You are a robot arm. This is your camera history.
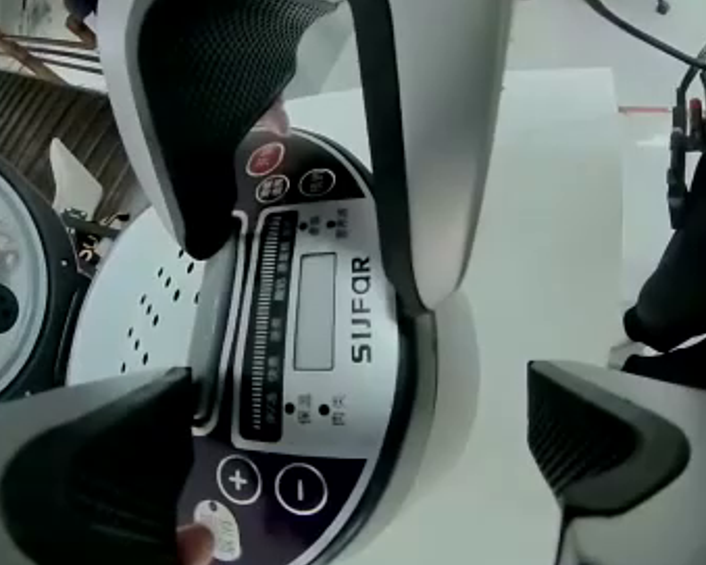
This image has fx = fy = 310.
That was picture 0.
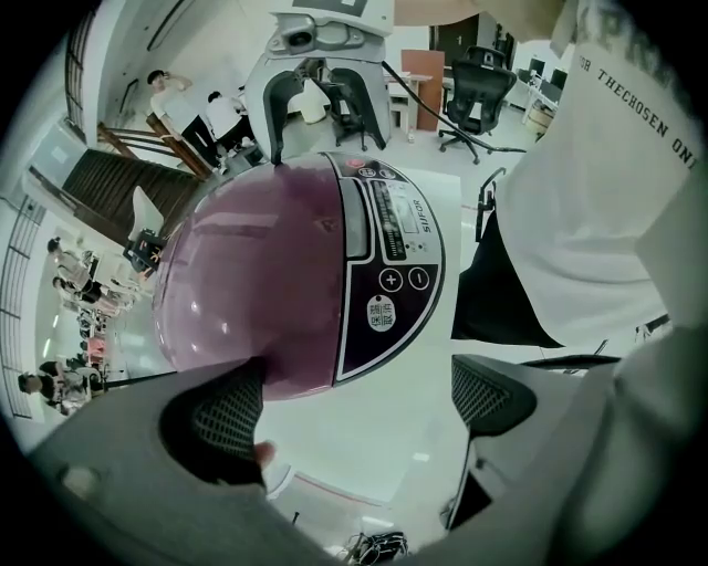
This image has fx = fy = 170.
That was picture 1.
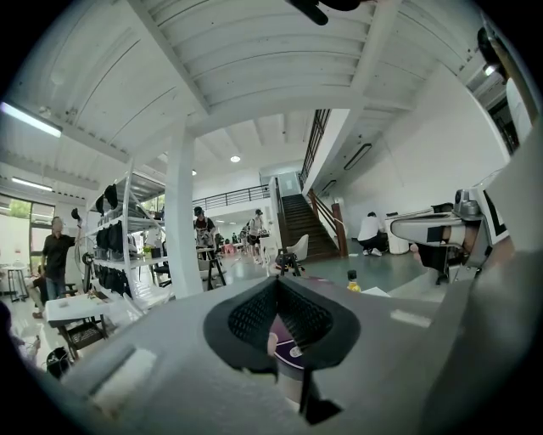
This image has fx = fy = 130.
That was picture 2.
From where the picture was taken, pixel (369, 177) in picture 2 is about 2.880 meters away.
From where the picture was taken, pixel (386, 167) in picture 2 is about 2.216 meters away.
